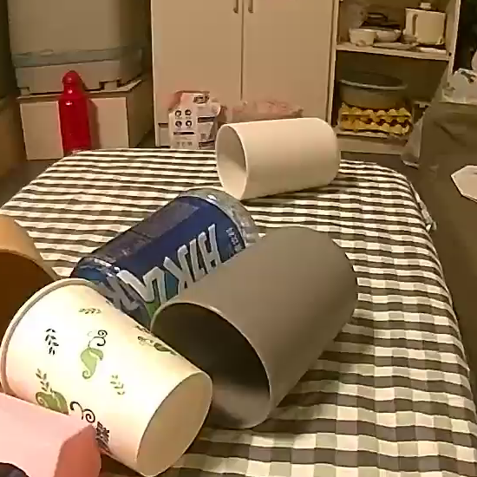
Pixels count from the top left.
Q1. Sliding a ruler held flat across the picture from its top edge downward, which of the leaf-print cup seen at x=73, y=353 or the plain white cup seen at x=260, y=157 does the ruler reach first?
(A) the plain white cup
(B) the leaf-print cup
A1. A

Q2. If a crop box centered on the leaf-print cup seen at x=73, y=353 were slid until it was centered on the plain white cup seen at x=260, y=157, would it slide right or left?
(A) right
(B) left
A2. A

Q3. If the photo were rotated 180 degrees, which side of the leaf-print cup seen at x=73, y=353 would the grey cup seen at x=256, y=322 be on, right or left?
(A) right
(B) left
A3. B

